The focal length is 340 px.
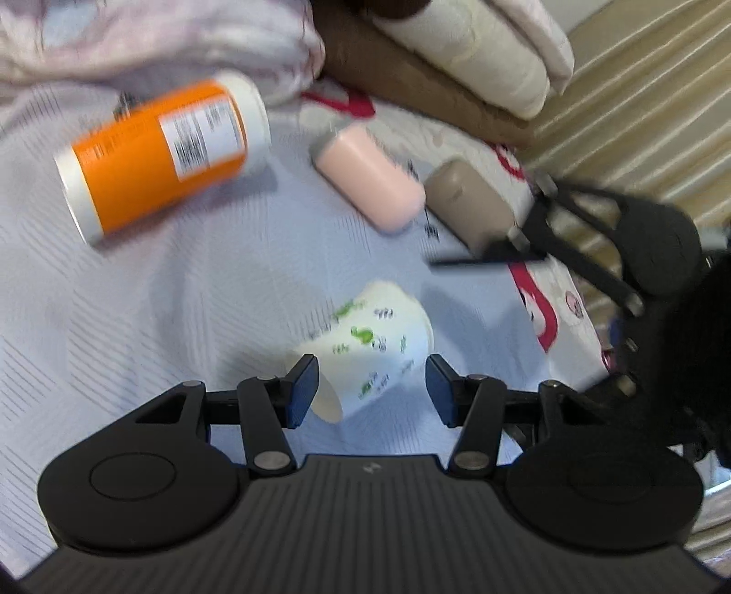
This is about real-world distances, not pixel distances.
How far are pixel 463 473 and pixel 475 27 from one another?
56.6 centimetres

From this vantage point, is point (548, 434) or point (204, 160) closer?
point (548, 434)

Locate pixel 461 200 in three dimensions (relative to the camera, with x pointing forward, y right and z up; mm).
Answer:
(374, 105, 95)

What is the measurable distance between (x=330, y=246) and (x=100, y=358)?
0.652 feet

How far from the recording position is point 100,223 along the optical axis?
0.478 ft

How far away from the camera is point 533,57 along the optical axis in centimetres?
51.1

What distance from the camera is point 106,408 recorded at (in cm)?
13.2

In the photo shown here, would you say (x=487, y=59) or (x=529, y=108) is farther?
(x=529, y=108)

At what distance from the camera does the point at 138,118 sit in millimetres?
147

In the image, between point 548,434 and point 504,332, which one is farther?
point 504,332

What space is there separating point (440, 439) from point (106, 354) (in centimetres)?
25.7

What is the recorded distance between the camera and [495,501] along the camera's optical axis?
0.05 metres

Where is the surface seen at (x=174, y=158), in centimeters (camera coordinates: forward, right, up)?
(16.3, -11.2, 7.2)

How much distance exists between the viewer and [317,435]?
0.676 feet

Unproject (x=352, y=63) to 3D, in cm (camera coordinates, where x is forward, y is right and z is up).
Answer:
(41.2, -2.5, 31.3)

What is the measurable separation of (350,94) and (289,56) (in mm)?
220

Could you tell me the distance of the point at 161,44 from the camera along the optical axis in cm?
18.8

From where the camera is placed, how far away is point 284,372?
21.2 centimetres

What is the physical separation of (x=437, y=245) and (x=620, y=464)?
0.35 meters

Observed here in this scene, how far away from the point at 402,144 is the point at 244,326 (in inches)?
15.42

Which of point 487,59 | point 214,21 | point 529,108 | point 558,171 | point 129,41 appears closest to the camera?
point 129,41

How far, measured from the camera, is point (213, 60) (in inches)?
9.29

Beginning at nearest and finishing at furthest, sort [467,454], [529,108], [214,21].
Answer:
[467,454] < [214,21] < [529,108]
